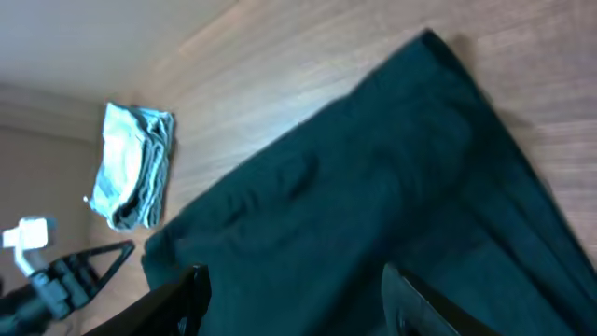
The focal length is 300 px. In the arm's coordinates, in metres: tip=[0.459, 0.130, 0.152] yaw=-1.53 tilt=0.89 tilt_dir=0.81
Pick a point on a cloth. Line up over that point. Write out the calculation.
Cloth: at (373, 188)
Going straight down, the gripper lands at: (442, 244)
Offset right in the picture ≈ -0.047 m
Offset up in the picture ≈ 0.042 m
Picture right, in the arm's axes = (cos(yaw), sin(yaw)) = (cos(-1.53), sin(-1.53)) = (0.041, -0.999)
Picture up, in the arm's axes = (-sin(yaw), cos(yaw)) = (0.999, 0.041)
Move = offset right * picture right + offset up * picture up = -0.047 * (0.041, -0.999) + 0.042 * (0.999, 0.041) = (0.040, 0.049) m
New position = tip + move = (0.459, 0.130) + (0.040, 0.049) = (0.499, 0.179) m
Length of the move = sqrt(0.040^2 + 0.049^2) = 0.063 m
Lined up already (within 0.02 m)? 0.063 >= 0.02, so no
